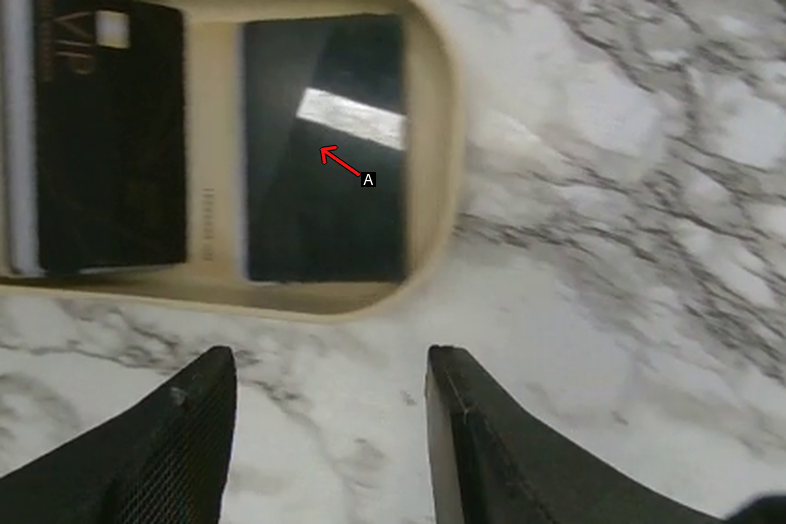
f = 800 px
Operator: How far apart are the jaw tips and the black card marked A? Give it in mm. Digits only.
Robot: 125
